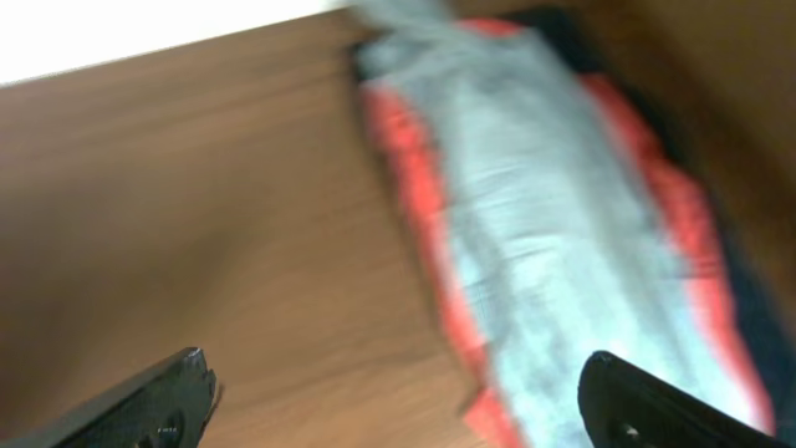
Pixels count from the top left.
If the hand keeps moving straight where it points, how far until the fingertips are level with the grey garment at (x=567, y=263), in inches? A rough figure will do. 8
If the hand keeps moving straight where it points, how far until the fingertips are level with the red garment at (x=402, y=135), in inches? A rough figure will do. 12
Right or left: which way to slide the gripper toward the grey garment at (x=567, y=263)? right
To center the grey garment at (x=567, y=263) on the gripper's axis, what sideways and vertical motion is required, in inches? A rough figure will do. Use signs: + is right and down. (5, 4)
